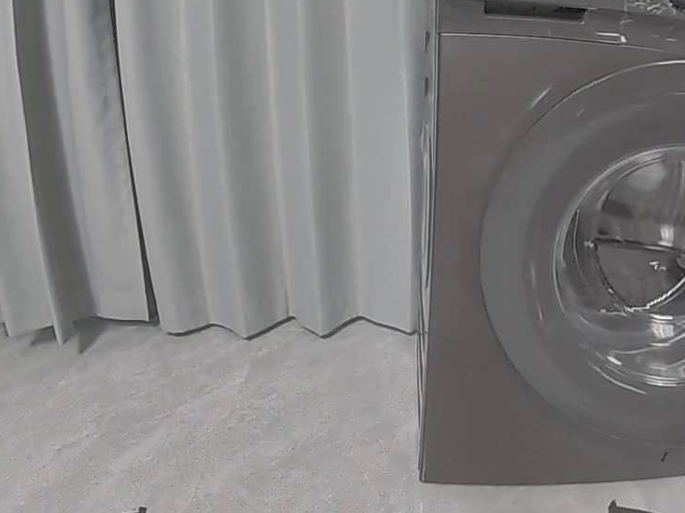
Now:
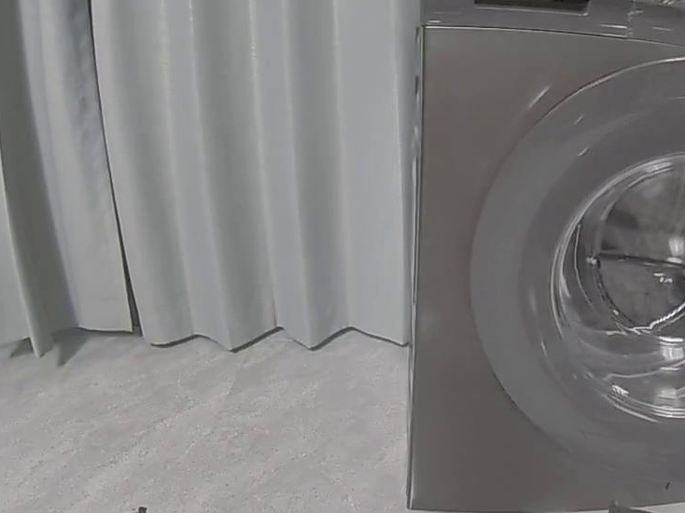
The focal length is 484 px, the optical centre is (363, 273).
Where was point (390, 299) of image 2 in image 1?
[398, 289]
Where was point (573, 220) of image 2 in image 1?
[572, 207]
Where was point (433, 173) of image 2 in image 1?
[446, 165]
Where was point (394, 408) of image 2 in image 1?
[404, 391]
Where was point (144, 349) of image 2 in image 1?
[161, 338]
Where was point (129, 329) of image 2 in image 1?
[146, 319]
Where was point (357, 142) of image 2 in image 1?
[368, 139]
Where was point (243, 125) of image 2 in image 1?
[259, 123]
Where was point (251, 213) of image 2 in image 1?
[266, 207]
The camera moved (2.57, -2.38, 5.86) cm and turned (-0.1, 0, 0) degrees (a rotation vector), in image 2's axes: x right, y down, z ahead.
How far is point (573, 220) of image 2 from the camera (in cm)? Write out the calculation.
Same point in image 1: (572, 207)
Lens distortion: too large to triangulate
Depth ≈ 50.2 cm
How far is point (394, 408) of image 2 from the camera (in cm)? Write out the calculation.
Same point in image 1: (404, 391)
Lens distortion: small
Without the rotation = (404, 391) rotated by (0.1, 0, 0) degrees = (404, 390)
Parallax in y = 390 − 408 = -18 px
Pixels from centre = 390 − 273 = 117 px
Depth = (focal length × move down − pixels from centre × move ahead) / parallax = (484 × (-2.38) − 117 × 5.86) / (-18) = (-1151.92 − 685.62) / (-18) = -1837.54 / (-18) = 102.1 cm
